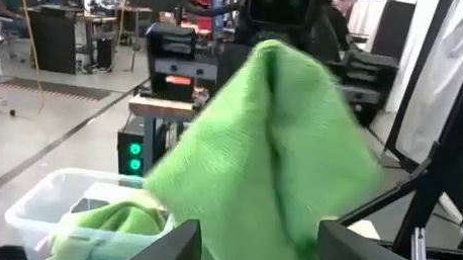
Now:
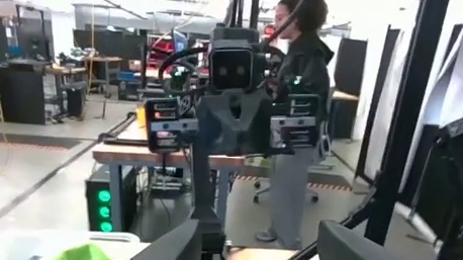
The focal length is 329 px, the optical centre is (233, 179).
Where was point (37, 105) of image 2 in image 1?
[69, 54]
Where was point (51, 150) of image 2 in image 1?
[81, 100]
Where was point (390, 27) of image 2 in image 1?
out of view
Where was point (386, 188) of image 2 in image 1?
[442, 160]
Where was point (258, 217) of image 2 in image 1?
hidden
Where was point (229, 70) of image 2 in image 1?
moved
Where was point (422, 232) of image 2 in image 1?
[449, 212]
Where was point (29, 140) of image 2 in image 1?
[60, 88]
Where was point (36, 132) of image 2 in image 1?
[68, 81]
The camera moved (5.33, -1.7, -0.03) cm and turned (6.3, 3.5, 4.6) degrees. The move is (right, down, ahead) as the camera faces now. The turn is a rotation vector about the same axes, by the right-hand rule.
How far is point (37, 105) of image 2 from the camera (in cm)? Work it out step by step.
Same point in image 1: (69, 54)
Lens distortion: small
Corrected for the turn = (69, 54) rotated by (-6.3, -3.5, -4.6) degrees = (41, 105)
Disparity in x = 41 - 37 = 4 px, too small to triangulate
Depth by eye: about 518.0 cm
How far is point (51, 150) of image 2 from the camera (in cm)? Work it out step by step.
Same point in image 1: (81, 100)
Lens distortion: small
Corrected for the turn = (81, 100) rotated by (-6.3, -3.5, -4.6) degrees = (54, 149)
Disparity in x = 54 - 51 = 3 px, too small to triangulate
Depth by eye: about 437.0 cm
